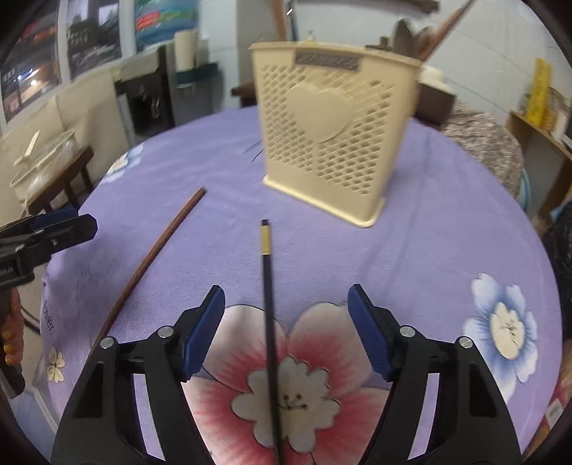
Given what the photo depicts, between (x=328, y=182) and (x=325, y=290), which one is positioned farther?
(x=328, y=182)

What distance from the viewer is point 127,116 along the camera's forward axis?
74.7 centimetres

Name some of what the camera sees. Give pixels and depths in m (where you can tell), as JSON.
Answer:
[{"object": "brown chopstick", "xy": [150, 261], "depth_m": 0.175}, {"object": "gold band", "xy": [266, 241]}]

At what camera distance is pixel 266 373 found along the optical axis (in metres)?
0.12

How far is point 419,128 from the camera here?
16.09 inches

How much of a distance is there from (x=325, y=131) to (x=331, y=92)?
0.113 ft

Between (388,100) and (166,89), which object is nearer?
(388,100)

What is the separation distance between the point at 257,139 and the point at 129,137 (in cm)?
94.7

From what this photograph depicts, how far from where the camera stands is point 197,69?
0.62m

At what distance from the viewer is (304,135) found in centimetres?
17.7

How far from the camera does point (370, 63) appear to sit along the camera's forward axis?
104 millimetres

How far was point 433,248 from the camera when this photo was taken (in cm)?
18.6

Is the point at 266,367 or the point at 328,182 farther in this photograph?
the point at 328,182

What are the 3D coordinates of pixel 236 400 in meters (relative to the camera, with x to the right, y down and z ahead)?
(-0.031, 0.106, 0.105)

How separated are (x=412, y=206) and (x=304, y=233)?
138mm

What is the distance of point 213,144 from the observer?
12.78 inches

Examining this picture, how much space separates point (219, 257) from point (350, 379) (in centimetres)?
14.0

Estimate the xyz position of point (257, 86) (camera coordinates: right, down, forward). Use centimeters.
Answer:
(-2.6, -13.1, 16.7)
